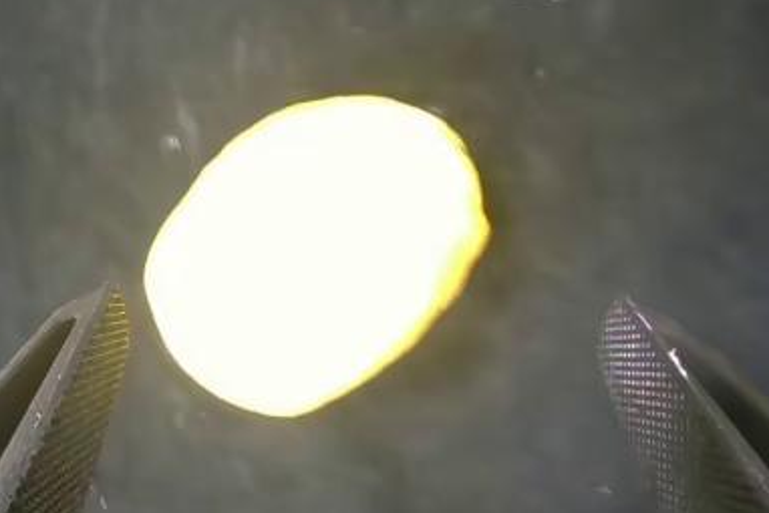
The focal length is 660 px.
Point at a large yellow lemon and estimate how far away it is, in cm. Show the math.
Pixel: (321, 240)
Opposite edges: (220, 153), (411, 344)
Span in pixels = sqrt((411 - 220)^2 + (344 - 153)^2) = 270 px
Physical span ≈ 5.7 cm
Depth = focal length * physical span / span in pixels = 660 * 5.7 / 270 = 13.9 cm
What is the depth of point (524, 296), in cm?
17.2
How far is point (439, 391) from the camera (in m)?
0.185
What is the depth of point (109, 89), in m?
0.181
